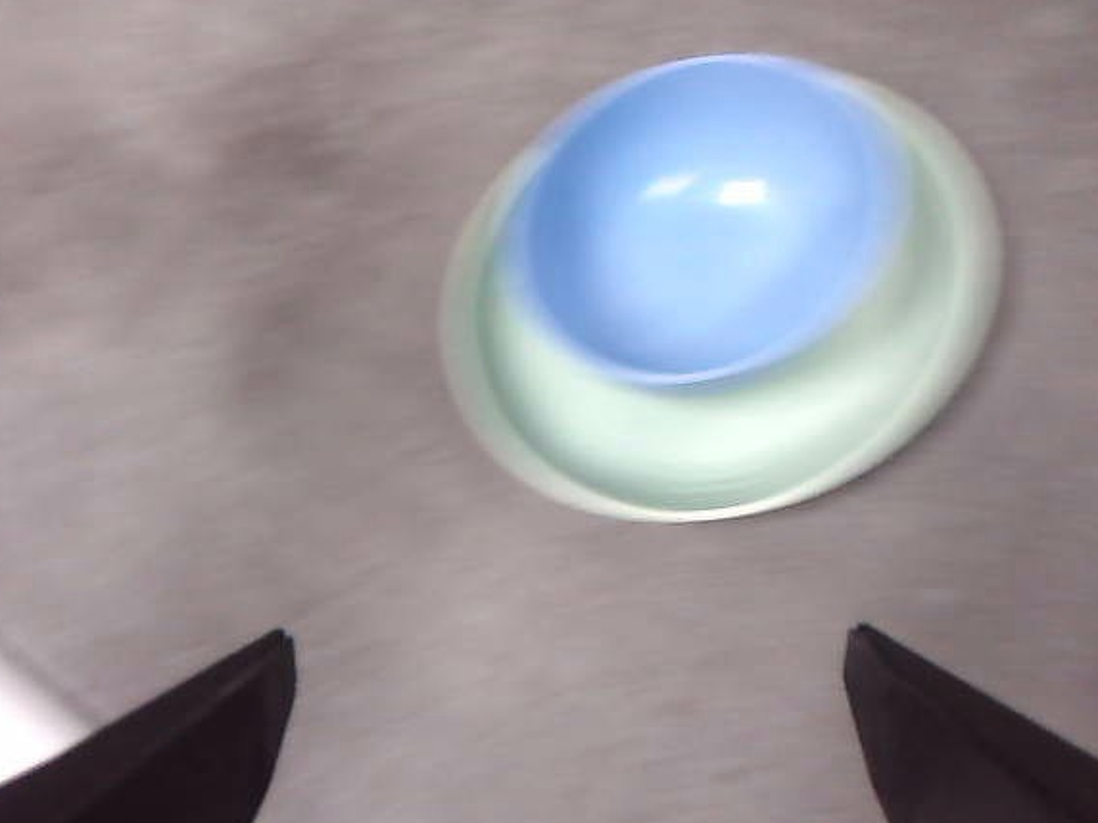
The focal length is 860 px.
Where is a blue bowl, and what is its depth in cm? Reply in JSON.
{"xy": [709, 210], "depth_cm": 37.2}
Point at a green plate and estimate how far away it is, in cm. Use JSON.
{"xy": [709, 461], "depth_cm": 32.9}
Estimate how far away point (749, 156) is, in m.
0.361
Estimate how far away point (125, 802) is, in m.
0.083
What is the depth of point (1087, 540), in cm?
29.2
